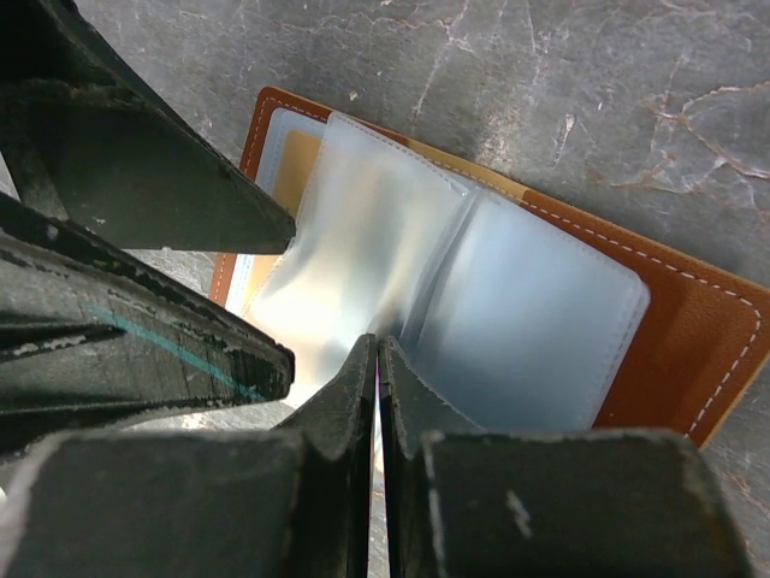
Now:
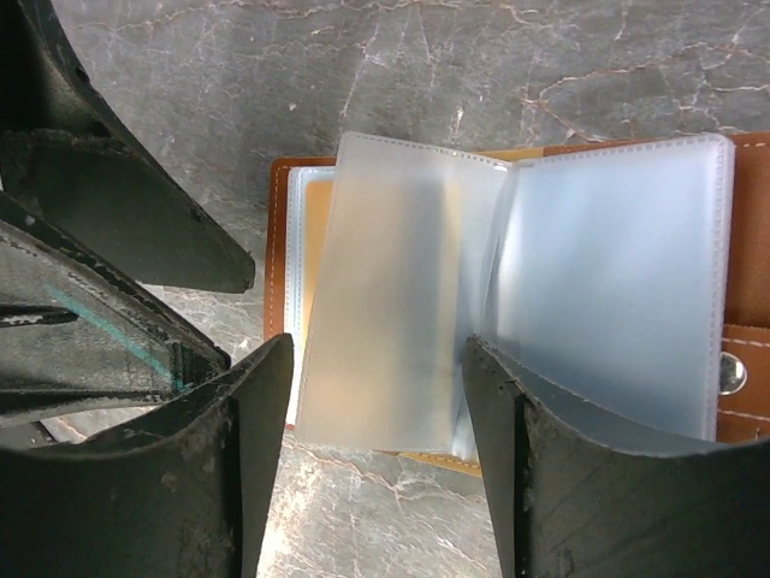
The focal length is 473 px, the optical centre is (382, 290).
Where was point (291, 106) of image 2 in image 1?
[352, 95]
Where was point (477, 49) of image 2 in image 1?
[600, 40]
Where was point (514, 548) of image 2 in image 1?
on the gripper
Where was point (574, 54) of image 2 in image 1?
[741, 56]
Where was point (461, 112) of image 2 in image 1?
[571, 122]
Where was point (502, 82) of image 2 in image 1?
[631, 87]
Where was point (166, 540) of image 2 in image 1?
on the gripper
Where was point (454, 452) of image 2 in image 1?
hidden
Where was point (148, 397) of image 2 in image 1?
moved
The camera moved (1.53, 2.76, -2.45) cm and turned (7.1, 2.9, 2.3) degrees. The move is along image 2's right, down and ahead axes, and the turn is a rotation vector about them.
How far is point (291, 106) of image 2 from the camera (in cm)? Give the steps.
In image 1: (352, 95)
Lens distortion: small
Corrected for the turn = (352, 95) rotated by (-7.1, -2.9, -2.3) degrees = (323, 162)
Parallax in y = 162 − 106 = 56 px
Pixels from centre = 162 − 290 = -128 px
Depth = (focal length × move down − pixels from centre × move ahead) / parallax = (473 × 2.76 − (-128) × (-2.45)) / 56 = (1305.48 − 313.6) / 56 = 991.88 / 56 = 17.7 cm
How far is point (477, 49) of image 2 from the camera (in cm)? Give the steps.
In image 1: (600, 40)
Lens distortion: small
Corrected for the turn = (600, 40) rotated by (-7.1, -2.9, -2.3) degrees = (552, 108)
Parallax in x = 552 − 477 = 75 px
Pixels from centre = 552 − 382 = 170 px
Depth = (focal length × move right − pixels from centre × move ahead) / parallax = (473 × 1.53 − 170 × (-2.45)) / 75 = (723.69 − (-416.5)) / 75 = 1140.19 / 75 = 15.2 cm
